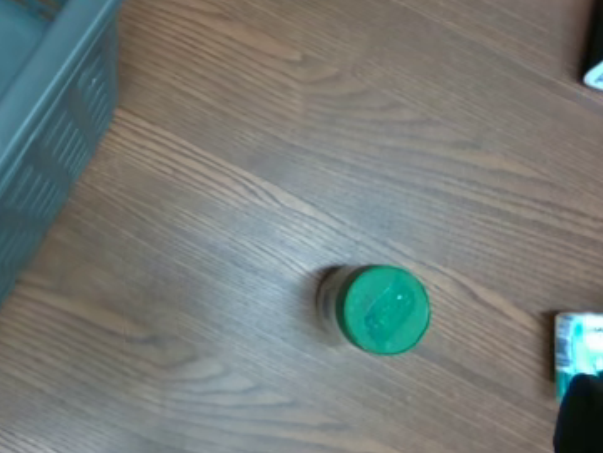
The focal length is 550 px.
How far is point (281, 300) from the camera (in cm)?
47.3
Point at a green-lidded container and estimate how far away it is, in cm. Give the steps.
Location: (371, 296)
Edge pixels: (374, 266), (374, 353)
Size in the image = 353 - 266 = 87 px
True size ≈ 6.3 cm
Depth = focal length * true size / size in the image = 550 * 6.3 / 87 = 39.8 cm
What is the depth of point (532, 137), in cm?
50.9
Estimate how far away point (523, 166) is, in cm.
50.5
